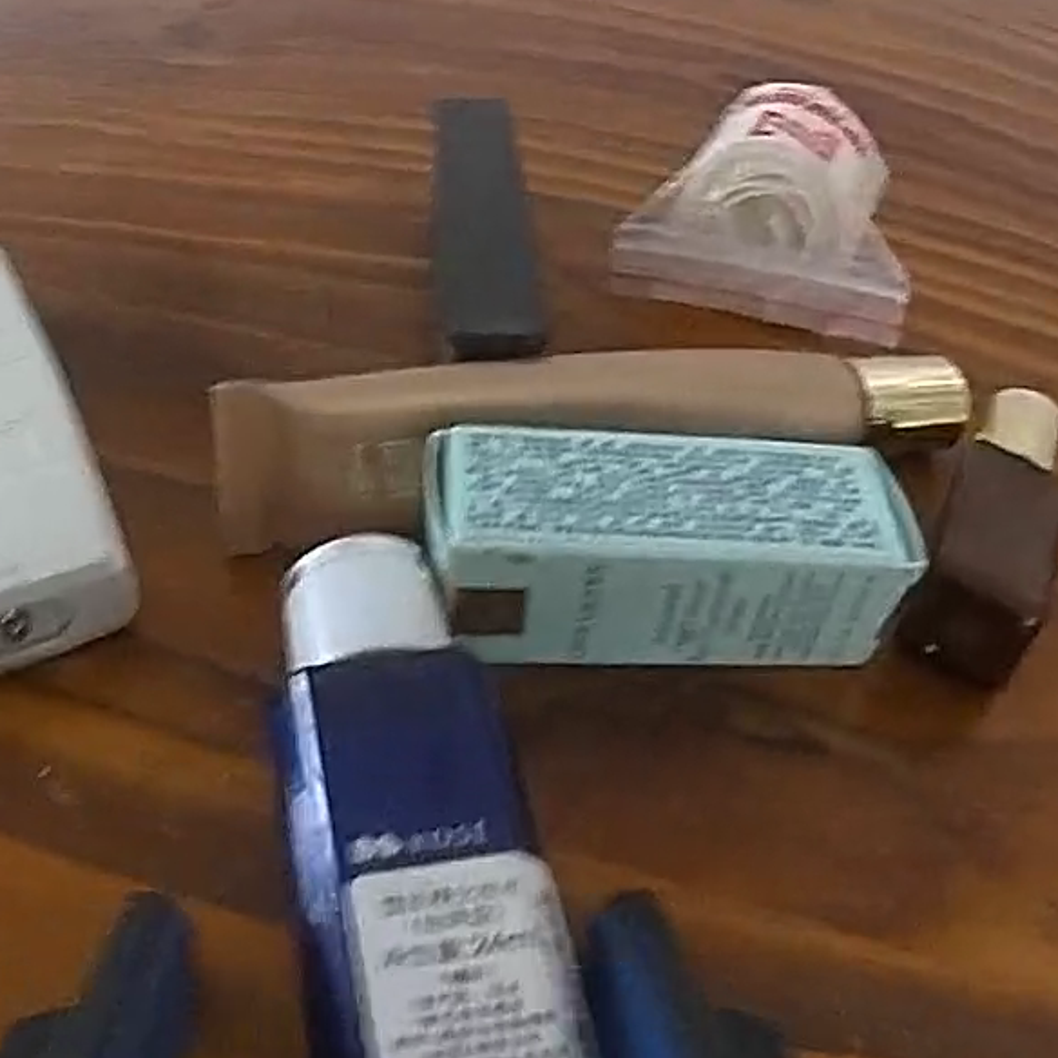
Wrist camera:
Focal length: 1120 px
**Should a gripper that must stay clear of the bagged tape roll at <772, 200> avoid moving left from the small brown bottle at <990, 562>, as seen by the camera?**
yes

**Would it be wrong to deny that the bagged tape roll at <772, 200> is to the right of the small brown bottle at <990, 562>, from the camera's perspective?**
no

